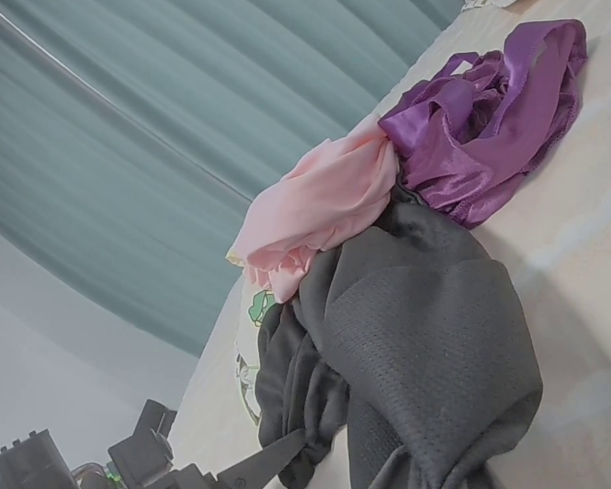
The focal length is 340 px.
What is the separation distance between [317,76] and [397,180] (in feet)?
4.483

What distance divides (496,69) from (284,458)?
357 millimetres

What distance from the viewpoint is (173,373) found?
269.9cm

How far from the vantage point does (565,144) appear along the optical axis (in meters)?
0.164

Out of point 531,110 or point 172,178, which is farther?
point 172,178

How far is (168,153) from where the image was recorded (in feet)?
6.003

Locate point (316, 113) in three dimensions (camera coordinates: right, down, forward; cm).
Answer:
(2.7, -59.0, 155.0)

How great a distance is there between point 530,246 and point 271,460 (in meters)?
0.208

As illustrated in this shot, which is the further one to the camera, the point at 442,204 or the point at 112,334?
the point at 112,334

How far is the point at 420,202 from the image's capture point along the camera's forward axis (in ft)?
0.781

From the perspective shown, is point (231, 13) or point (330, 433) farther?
point (231, 13)

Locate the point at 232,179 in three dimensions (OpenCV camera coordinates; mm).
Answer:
(-387, -333, 1843)

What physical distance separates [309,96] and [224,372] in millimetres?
1218

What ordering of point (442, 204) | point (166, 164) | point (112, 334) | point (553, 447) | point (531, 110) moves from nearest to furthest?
point (553, 447)
point (531, 110)
point (442, 204)
point (166, 164)
point (112, 334)

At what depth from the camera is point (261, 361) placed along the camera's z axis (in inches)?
12.30

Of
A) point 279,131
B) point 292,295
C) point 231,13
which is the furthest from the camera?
point 279,131

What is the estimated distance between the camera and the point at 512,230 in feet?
0.563

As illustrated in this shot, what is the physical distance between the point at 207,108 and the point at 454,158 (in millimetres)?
1670

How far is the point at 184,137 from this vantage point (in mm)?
1754

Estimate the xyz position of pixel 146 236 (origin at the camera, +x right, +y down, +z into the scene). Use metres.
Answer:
(-1.016, -0.059, 2.217)

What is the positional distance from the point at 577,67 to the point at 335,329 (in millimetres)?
255

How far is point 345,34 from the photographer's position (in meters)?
1.323

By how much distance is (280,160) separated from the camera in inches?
67.87
